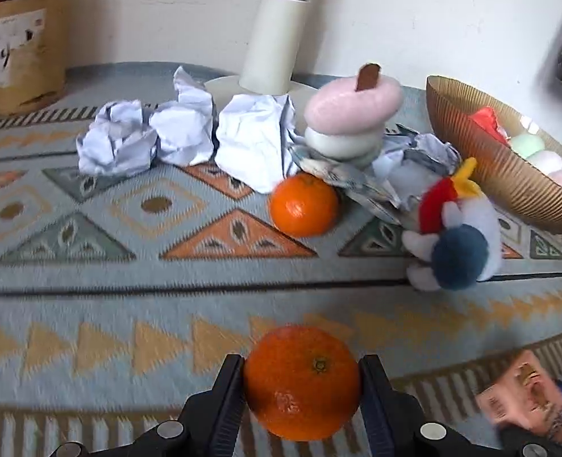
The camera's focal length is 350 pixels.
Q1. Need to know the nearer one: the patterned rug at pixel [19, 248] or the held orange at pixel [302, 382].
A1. The held orange.

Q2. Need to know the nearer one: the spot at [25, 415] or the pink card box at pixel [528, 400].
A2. The spot at [25, 415].

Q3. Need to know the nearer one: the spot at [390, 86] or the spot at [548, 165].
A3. The spot at [390, 86].

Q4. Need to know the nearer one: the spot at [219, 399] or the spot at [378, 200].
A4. The spot at [219, 399].

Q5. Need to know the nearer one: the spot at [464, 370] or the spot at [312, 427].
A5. The spot at [312, 427].

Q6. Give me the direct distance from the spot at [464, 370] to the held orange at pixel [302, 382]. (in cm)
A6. Approx. 11.5cm.

